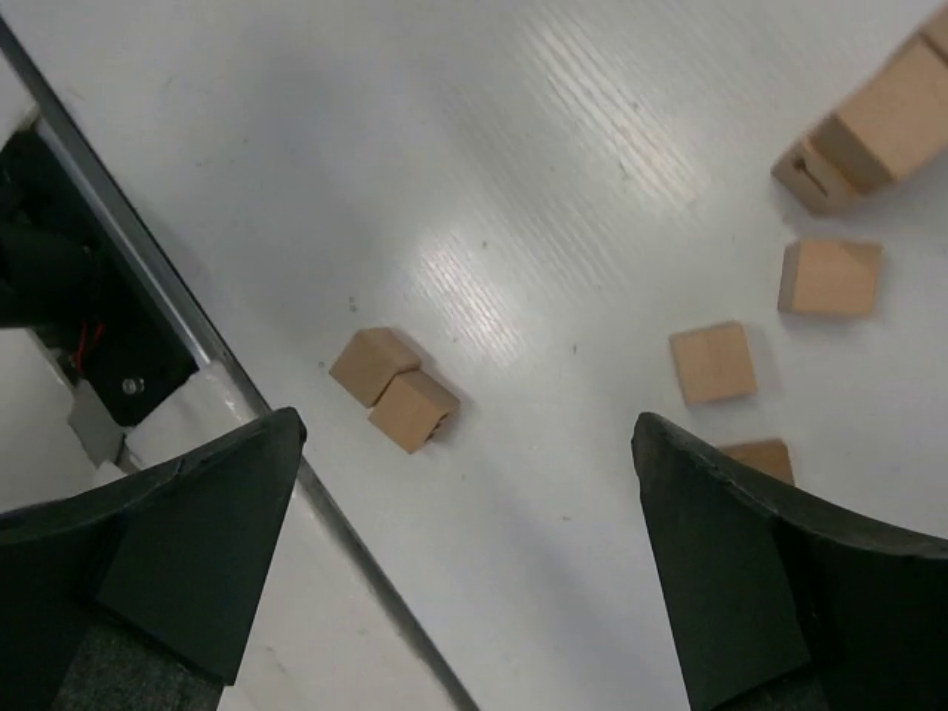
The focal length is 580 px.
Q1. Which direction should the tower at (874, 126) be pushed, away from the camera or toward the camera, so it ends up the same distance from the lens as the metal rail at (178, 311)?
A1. Away from the camera.

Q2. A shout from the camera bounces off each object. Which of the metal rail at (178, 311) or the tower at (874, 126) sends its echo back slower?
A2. The metal rail.

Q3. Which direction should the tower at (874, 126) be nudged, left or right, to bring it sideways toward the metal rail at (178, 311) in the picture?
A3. Left.

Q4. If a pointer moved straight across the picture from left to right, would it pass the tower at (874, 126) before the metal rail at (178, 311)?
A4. No.

